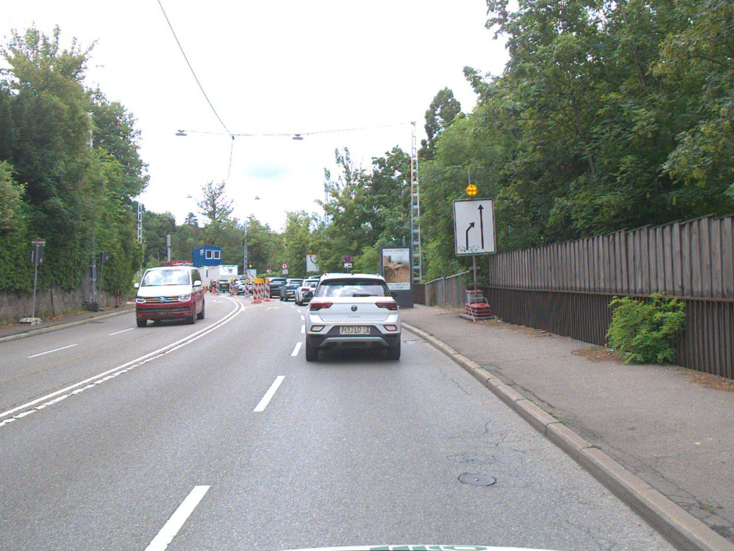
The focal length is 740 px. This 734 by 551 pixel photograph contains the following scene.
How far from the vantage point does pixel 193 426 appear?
7630mm

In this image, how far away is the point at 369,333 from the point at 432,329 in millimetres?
7090

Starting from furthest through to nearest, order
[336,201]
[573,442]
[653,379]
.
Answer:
[336,201] > [653,379] > [573,442]

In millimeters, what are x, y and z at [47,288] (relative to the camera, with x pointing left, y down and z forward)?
(12826, 496, 30221)

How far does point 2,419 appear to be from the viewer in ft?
27.0

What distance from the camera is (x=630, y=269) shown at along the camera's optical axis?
483 inches

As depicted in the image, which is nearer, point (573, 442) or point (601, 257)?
point (573, 442)

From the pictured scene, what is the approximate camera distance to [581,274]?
584 inches

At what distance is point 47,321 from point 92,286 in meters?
10.3

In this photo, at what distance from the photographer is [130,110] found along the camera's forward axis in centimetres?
4554

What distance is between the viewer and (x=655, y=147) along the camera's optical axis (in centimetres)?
1645

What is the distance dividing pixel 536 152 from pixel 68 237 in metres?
19.3

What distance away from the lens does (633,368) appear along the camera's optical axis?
10192mm

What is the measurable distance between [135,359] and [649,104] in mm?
12258

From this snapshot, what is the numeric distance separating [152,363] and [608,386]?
8017 mm

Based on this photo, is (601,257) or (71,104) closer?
(601,257)

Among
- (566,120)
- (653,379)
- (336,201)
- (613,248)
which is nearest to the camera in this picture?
(653,379)

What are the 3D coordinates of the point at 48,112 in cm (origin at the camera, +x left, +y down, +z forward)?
(1230, -599, 2898)

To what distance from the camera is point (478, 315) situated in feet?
71.5

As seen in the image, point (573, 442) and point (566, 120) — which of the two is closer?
point (573, 442)

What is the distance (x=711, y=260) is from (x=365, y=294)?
5.71m

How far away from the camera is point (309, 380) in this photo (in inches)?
437

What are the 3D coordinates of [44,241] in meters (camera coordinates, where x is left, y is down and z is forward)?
(11.79, -1.20, 27.46)
